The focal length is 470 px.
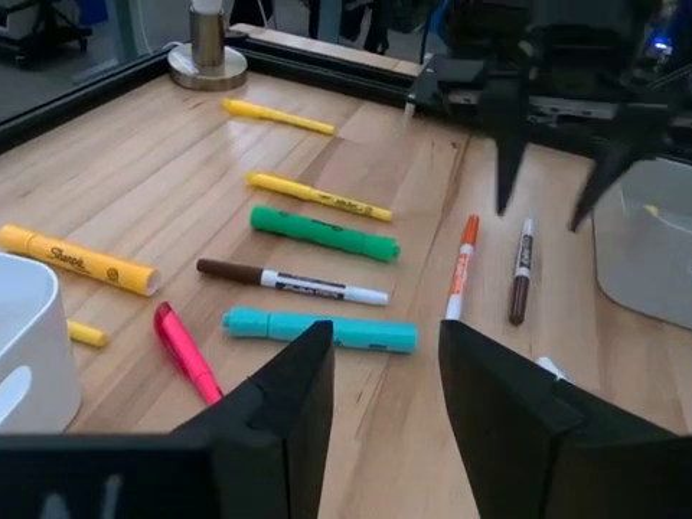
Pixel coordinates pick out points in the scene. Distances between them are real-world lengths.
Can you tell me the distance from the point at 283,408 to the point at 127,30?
10.421ft

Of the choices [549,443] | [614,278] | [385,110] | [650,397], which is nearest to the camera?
[549,443]

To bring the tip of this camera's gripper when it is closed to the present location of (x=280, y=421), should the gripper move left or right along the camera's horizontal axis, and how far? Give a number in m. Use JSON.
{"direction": "left", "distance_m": 0.019}

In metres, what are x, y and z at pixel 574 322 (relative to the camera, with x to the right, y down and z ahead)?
(0.172, 0.047, 0.348)

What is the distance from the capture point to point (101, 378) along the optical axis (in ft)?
0.877

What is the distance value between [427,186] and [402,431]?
0.271m

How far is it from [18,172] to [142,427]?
11.37 inches

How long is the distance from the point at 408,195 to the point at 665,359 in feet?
0.812

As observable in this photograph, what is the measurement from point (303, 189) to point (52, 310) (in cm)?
25.0

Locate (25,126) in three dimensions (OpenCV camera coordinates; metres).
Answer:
(-0.306, -0.127, 0.444)

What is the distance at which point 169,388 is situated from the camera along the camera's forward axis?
26.7 cm

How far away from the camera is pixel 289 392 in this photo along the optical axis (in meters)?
0.071

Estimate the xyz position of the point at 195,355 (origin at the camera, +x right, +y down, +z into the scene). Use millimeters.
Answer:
(-89, 57, 275)

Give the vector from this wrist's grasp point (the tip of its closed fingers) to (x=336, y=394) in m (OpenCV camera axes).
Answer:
(-0.016, 0.060, 0.168)

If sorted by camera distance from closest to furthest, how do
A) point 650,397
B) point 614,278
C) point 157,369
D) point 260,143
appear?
point 157,369, point 650,397, point 614,278, point 260,143

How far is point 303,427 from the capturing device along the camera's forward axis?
7.0 centimetres

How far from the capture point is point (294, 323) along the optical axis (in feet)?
0.973

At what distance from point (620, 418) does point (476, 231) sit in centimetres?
35.8

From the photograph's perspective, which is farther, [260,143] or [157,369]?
[260,143]

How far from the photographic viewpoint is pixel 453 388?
0.094m

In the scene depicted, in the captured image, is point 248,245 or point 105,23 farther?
point 105,23

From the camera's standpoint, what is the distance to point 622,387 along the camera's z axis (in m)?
0.307

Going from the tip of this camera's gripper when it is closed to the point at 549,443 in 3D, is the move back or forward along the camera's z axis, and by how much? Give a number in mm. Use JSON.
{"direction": "back", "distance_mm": 50}

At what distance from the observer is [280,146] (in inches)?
19.46

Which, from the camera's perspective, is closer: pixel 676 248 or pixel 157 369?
pixel 157 369

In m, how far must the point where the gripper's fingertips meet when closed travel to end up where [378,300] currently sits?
0.223

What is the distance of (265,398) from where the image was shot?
0.069 metres
